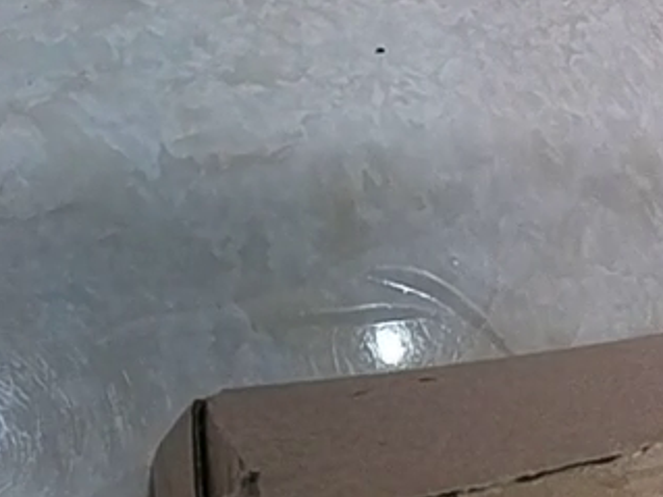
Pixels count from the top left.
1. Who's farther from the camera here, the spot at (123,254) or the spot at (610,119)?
spot at (610,119)
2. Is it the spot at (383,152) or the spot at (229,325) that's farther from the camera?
spot at (383,152)
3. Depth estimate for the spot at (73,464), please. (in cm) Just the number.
27.6
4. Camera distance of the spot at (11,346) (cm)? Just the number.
28.4
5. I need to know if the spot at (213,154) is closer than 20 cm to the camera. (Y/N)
N
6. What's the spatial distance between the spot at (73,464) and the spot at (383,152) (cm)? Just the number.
23.3
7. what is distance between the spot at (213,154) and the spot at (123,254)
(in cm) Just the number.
7.3
